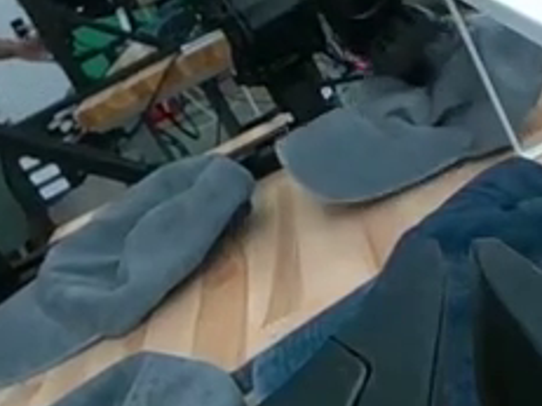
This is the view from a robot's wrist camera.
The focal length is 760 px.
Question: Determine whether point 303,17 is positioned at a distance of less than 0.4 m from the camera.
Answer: no

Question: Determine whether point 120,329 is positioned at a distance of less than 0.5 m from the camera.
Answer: no

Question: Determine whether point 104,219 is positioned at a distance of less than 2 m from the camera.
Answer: yes

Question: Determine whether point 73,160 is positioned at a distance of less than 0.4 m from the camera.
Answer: no

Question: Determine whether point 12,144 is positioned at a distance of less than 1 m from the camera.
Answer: yes

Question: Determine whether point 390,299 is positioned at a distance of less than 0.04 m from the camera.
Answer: no

